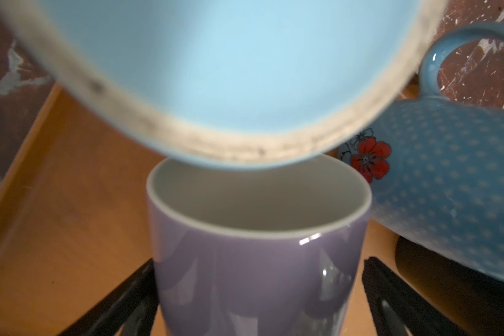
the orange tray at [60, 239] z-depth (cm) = 12
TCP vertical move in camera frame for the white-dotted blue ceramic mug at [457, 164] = up
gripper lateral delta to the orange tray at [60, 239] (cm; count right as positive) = -12
